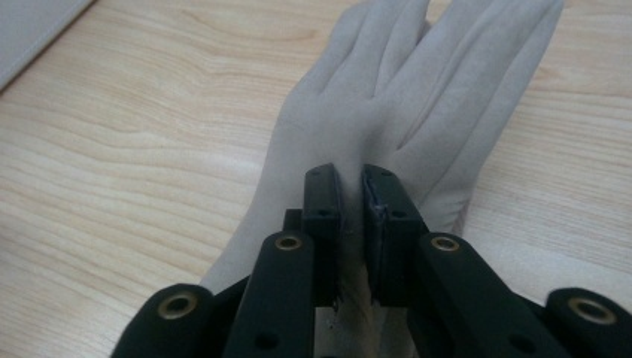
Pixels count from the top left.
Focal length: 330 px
### For this image, determine the depth of the surface at (87, 170).
Approximately 0.164 m.

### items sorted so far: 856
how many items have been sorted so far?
856 items have been sorted so far.

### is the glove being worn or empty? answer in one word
empty

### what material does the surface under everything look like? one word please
wood

### Need to know the nearer one: the glove seen at (418, 96) or the surface at (45, 209).
The glove seen at (418, 96).

### how far between the surface at (87, 170) and the glove seen at (418, 96)
Approximately 0.163 m.

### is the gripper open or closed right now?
the gripper is nearly closed, with just a narrow gap between its jaws.

